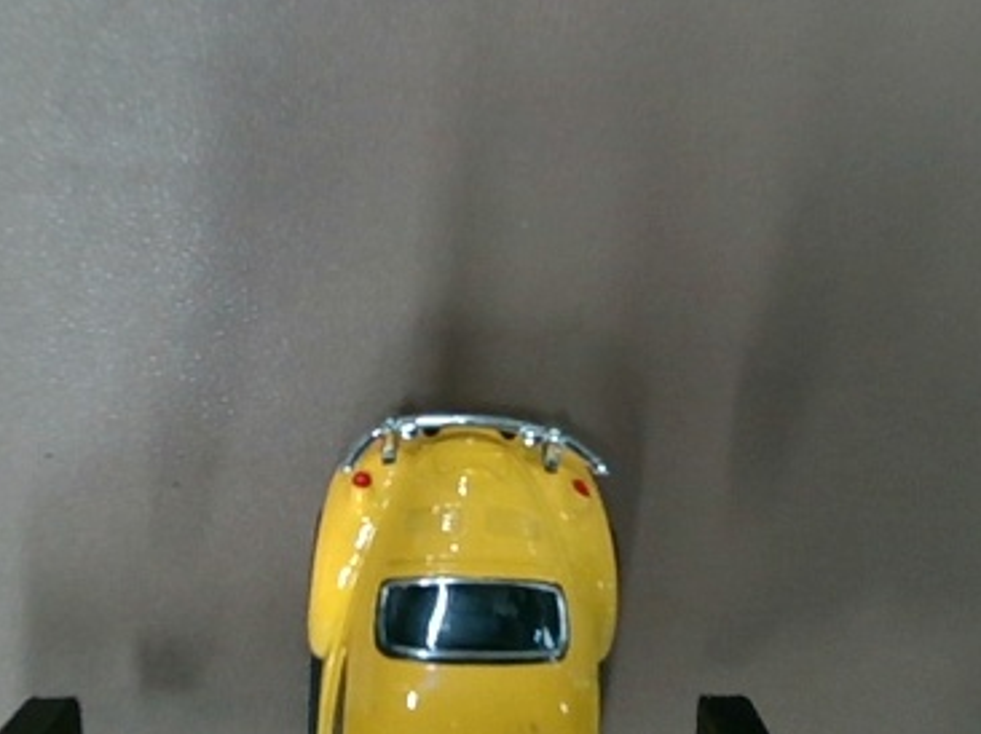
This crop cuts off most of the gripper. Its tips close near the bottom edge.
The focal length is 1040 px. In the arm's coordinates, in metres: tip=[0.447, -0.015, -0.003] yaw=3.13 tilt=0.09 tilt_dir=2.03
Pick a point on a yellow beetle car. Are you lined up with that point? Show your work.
Yellow beetle car: at (459, 703)
Where the gripper would land: (393, 717)
Gap right in the picture ≈ 0.010 m
Gap up in the picture ≈ 0.023 m
Picture right, in the arm's axes = (cos(yaw), sin(yaw)) = (cos(3.13), sin(3.13)) = (-1.000, 0.012)
Picture up, in the arm's axes = (-sin(yaw), cos(yaw)) = (-0.012, -1.000)
Move = gap right × picture right + gap up × picture up = 0.010 × (-1.000, 0.012) + 0.023 × (-0.012, -1.000) = (-0.010, -0.023) m
New position = tip + move = (0.447, -0.015) + (-0.010, -0.023) = (0.437, -0.038) m
Length of the move = √((-0.010)² + (-0.023)²) = 0.025 m
Lined up (within 0.02 m)? 0.025 ≥ 0.02, so no
